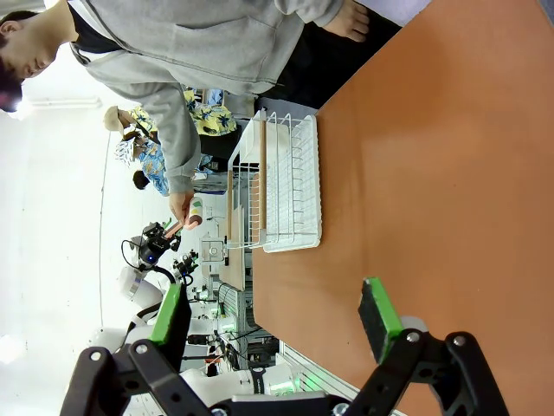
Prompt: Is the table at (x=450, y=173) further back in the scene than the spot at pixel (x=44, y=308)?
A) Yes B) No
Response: B) No

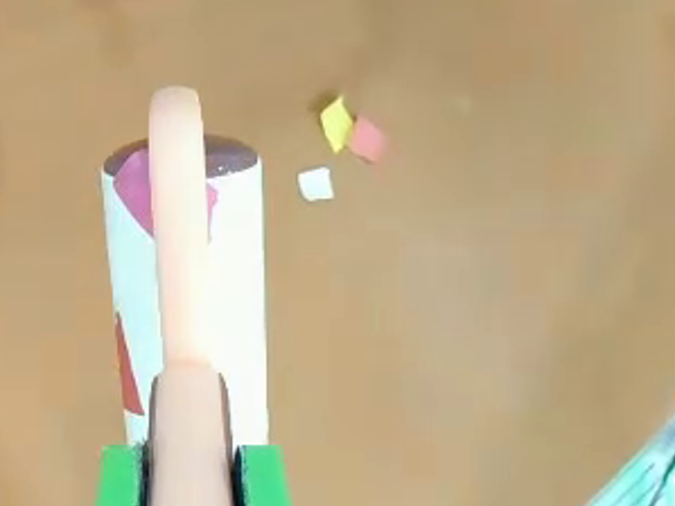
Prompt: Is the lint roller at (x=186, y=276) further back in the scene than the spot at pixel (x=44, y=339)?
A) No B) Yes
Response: A) No

